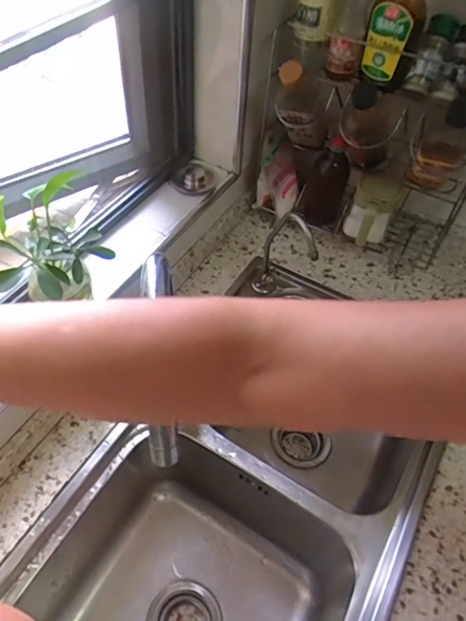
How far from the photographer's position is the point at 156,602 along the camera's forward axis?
73.6 centimetres

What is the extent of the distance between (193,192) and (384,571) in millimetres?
625

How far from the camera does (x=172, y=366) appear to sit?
10.00 inches

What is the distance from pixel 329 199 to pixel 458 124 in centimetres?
27.7

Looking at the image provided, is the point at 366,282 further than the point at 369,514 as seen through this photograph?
Yes

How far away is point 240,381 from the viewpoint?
26.3 cm

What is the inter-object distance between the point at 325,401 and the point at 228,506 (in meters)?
0.573

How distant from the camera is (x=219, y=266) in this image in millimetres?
879

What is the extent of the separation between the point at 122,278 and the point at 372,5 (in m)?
0.513

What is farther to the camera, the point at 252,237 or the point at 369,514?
the point at 252,237

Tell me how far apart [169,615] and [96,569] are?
134mm

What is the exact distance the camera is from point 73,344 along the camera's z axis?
24.5 cm

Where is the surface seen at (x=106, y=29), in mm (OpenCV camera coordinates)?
(-195, -433, 713)

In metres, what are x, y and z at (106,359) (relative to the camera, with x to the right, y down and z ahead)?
(-0.067, 0.025, 0.248)

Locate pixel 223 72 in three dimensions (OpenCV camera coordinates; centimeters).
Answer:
(-1.6, -38.0, 75.1)

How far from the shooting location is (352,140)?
72.7 centimetres

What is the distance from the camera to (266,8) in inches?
26.26

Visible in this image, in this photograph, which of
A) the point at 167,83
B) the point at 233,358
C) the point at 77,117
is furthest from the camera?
the point at 77,117

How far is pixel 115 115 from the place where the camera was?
2.687 ft

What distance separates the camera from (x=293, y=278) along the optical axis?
0.863 metres

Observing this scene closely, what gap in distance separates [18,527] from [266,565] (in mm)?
381

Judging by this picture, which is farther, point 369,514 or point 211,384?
point 369,514

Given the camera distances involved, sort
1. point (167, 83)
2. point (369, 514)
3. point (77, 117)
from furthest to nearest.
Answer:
point (77, 117) > point (167, 83) > point (369, 514)
